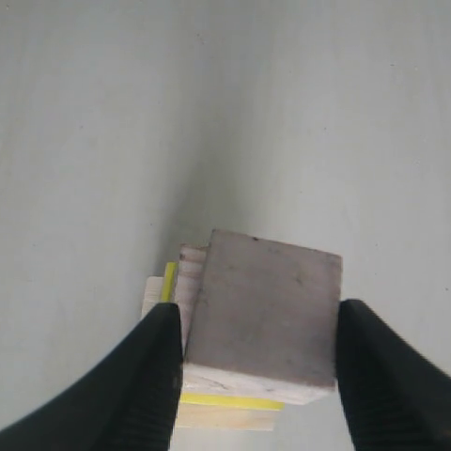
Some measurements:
- Camera-to-smallest pale wooden cube range?
- 110mm.
